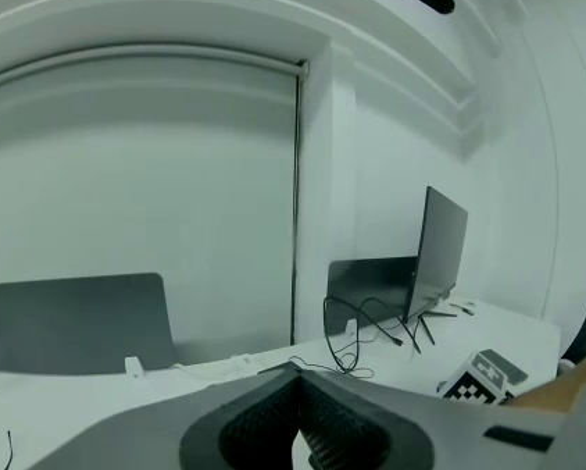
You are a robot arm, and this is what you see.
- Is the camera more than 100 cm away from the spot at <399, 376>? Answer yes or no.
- no
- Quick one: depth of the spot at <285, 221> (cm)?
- 81.5 cm
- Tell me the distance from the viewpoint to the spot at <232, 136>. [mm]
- 723 mm
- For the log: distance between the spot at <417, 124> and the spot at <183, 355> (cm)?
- 139.7 cm
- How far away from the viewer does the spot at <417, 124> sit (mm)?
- 848 mm
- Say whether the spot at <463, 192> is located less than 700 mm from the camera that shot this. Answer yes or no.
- no
